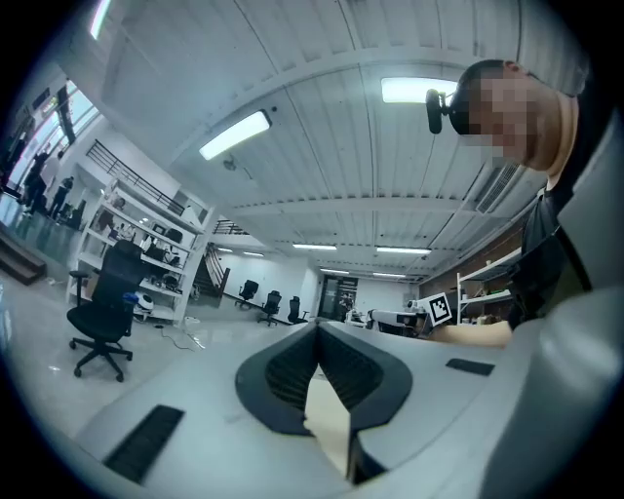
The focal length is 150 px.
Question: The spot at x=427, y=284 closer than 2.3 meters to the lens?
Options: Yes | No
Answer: No

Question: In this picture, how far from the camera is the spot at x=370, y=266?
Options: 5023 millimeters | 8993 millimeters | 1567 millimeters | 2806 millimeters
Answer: 5023 millimeters

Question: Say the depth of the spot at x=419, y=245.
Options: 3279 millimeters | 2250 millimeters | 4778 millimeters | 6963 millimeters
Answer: 3279 millimeters

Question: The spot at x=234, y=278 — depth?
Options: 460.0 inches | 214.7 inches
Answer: 214.7 inches

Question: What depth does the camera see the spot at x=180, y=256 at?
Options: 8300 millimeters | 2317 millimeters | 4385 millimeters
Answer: 4385 millimeters

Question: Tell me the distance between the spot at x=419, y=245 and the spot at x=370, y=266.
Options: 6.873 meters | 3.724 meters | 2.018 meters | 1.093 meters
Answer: 2.018 meters

